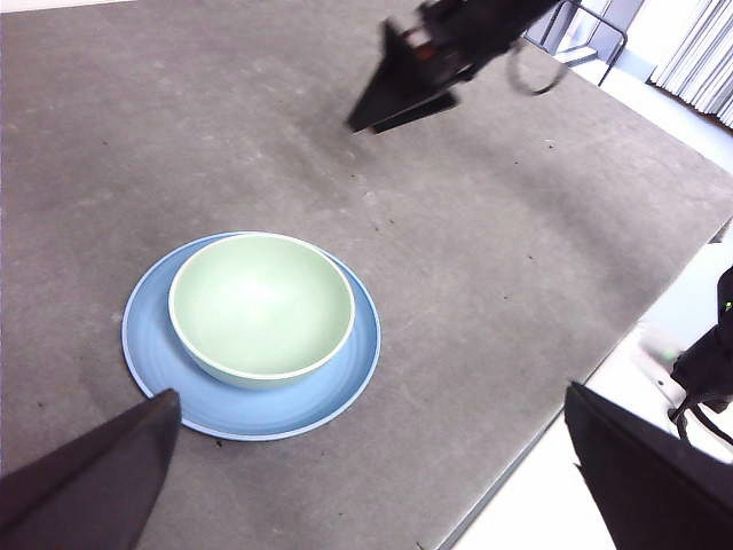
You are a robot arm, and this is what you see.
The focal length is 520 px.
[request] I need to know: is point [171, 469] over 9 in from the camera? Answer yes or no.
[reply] yes
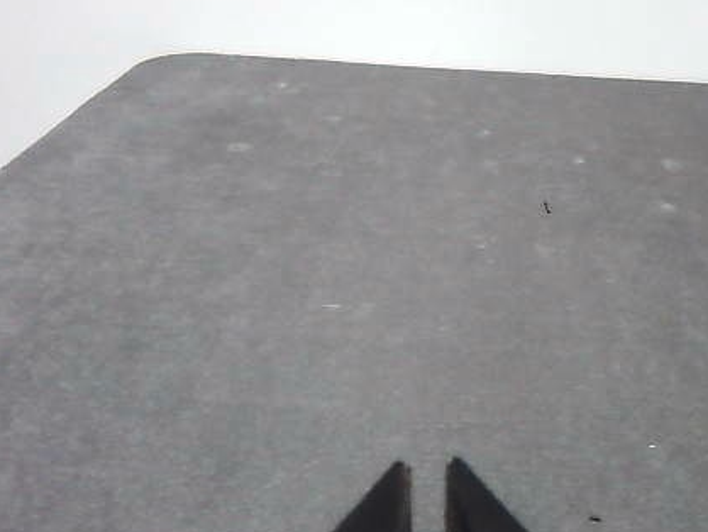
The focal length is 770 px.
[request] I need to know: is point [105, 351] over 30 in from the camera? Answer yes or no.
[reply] no
